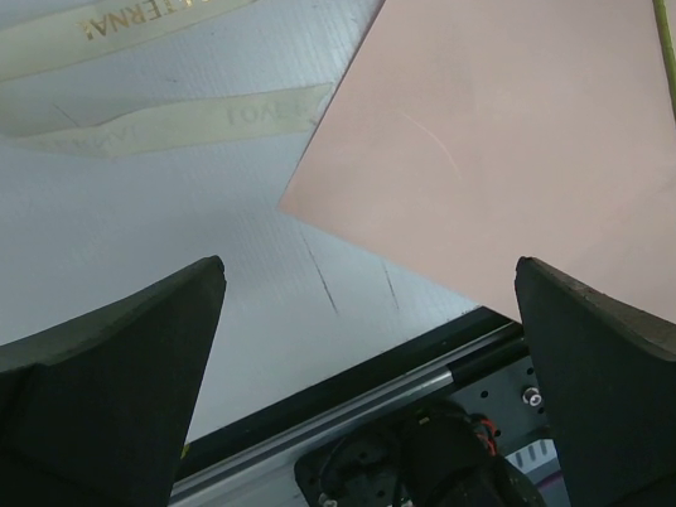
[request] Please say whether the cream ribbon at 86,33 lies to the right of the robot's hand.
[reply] No
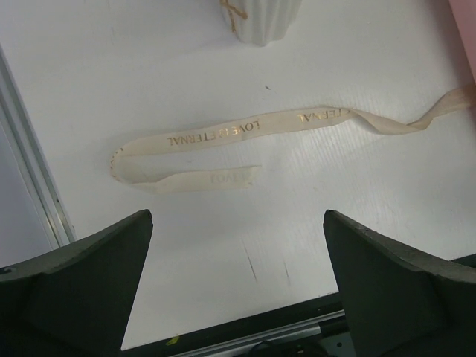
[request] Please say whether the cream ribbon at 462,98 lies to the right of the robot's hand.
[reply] Yes
